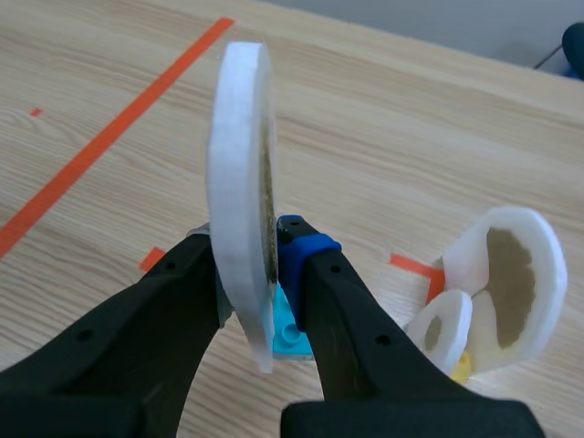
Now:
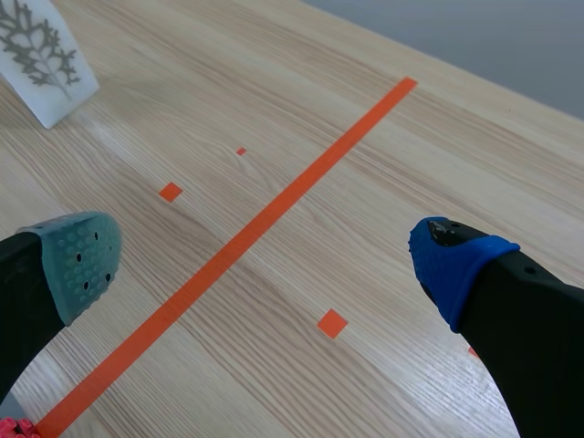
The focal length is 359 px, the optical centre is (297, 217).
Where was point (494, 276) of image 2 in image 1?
on the gripper
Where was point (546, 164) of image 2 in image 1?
[364, 72]
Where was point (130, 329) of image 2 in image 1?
out of view
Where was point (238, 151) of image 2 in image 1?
[32, 113]
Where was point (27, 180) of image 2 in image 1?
out of view
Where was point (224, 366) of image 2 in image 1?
[21, 343]
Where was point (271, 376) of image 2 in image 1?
hidden
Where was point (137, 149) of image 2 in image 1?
out of view
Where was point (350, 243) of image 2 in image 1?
[172, 177]
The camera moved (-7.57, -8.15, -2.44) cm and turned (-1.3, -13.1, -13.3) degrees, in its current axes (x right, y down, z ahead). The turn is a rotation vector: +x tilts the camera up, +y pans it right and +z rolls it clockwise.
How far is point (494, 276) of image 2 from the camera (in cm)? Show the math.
Same point in image 1: it moves with the camera, so can't triangulate
Estimated depth ≈ 7.8 cm
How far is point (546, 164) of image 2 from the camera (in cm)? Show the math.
Same point in image 1: (364, 72)
Lens distortion: small
With the camera's turn undone = (364, 72) rotated by (1.3, 13.1, 13.3) degrees = (492, 81)
Shift in y = 81 - 164 = -83 px
Pixels from centre = 81 - 217 = -136 px
Depth = (focal length × move down - pixels from centre × move ahead) / shift = (359 × (-8.15) - (-136) × (-2.44)) / (-83) = (-2925.85 - 331.84) / (-83) = -3257.69 / (-83) = 39.2 cm
